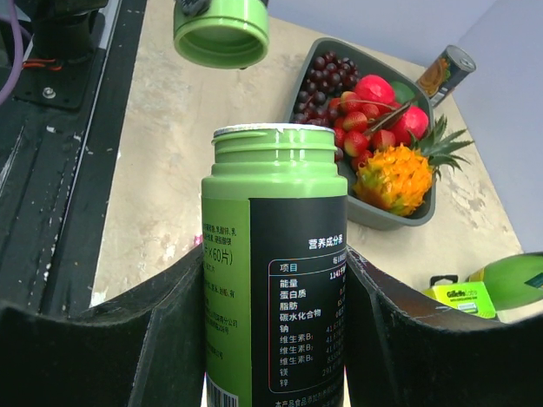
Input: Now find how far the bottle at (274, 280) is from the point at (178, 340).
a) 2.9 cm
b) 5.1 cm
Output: a
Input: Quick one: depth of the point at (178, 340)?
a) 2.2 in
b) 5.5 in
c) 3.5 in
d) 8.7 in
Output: c
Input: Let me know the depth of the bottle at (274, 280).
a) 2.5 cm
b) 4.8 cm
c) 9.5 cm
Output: c
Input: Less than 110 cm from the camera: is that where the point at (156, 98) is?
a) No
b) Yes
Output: b
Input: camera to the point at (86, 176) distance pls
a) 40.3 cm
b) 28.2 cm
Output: a
